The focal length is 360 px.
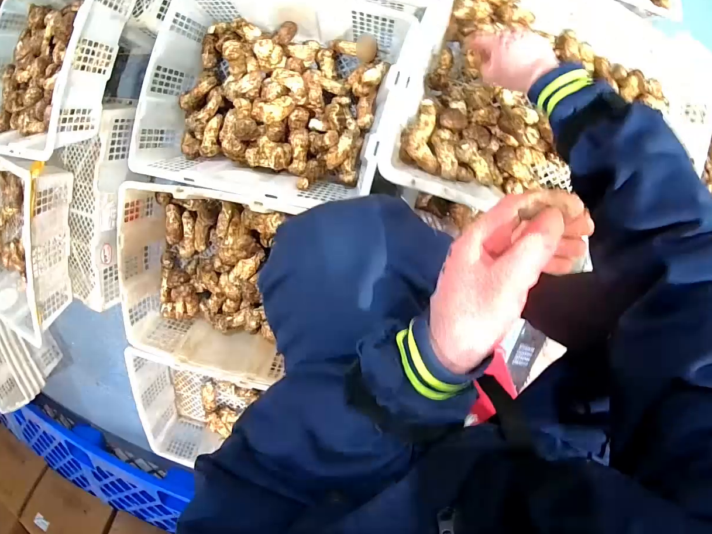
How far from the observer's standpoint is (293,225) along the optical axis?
296 millimetres

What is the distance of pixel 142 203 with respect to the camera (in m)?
0.639

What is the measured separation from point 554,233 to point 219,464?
0.964ft

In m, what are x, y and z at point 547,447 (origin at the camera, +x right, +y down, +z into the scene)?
(0.216, 0.220, 0.346)

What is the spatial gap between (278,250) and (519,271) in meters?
0.193

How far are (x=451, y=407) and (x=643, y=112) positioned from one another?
0.926ft

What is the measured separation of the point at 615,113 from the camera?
22.2 cm

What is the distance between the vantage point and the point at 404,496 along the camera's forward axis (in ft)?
0.602

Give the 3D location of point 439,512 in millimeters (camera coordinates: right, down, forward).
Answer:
(38, 139, 166)

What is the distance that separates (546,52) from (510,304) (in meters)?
0.297

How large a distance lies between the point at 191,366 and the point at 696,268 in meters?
0.784

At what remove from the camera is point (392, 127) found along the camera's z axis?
0.425 meters

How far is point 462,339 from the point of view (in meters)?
0.206

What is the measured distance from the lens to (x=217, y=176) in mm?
613

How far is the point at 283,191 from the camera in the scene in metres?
0.593

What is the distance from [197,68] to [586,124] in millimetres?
719

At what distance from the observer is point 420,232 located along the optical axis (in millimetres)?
306

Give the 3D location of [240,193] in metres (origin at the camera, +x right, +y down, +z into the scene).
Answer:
(-0.199, -0.121, 0.580)
